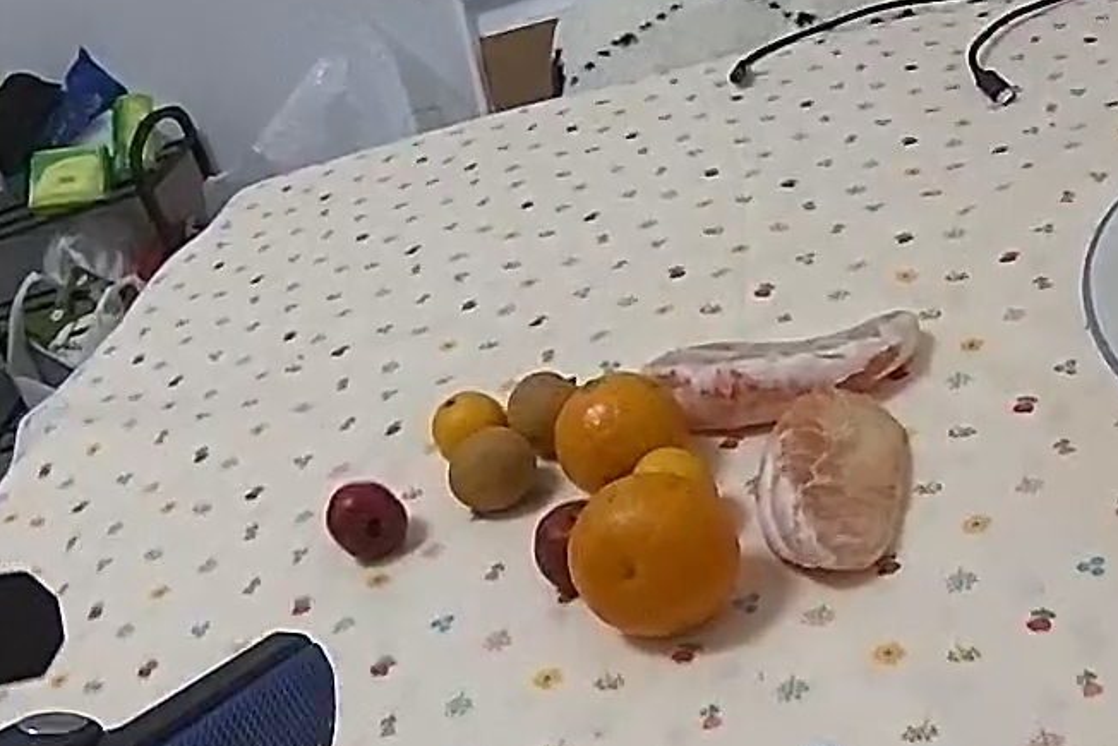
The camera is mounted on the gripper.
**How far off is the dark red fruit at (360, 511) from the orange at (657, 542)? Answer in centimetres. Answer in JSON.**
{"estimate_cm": 11.5}

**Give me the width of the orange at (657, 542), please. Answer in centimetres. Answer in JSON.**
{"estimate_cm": 4.2}

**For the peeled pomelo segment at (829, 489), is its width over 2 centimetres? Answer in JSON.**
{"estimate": true}

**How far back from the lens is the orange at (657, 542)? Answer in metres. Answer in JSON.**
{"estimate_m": 0.308}

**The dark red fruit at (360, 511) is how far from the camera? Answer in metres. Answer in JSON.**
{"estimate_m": 0.374}

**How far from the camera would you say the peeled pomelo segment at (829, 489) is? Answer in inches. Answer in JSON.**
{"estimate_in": 13.0}

